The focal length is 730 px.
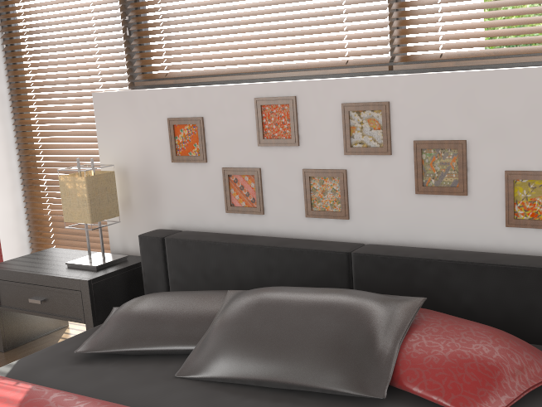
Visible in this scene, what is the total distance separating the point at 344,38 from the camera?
3080mm

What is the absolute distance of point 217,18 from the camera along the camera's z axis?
3422 mm

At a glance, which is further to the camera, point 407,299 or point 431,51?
point 431,51

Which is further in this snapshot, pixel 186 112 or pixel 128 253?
pixel 128 253

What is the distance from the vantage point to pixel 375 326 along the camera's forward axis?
2153 millimetres

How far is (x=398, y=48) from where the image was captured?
9.74 ft

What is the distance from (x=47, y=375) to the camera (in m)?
2.45

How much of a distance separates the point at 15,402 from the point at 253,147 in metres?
1.40

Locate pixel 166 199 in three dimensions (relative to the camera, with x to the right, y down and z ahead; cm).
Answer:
(-48, -2, 344)

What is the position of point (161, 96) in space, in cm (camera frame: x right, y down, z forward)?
(-49, -48, 334)

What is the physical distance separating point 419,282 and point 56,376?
1267 mm

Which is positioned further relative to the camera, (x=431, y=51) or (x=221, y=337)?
(x=431, y=51)

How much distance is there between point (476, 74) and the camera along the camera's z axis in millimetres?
2518

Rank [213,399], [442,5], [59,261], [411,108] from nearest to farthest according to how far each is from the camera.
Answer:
1. [213,399]
2. [411,108]
3. [442,5]
4. [59,261]

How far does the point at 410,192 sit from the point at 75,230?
7.36 ft

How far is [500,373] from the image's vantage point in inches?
77.0

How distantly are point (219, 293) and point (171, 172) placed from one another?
0.88 meters

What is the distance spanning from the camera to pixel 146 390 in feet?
7.45

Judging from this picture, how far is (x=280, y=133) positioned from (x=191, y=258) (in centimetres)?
66

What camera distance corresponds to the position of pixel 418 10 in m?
2.89

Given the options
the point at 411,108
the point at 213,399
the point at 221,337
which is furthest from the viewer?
the point at 411,108

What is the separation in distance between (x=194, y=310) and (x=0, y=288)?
137cm

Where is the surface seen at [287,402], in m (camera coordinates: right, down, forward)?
(0.05, 0.57, 2.10)
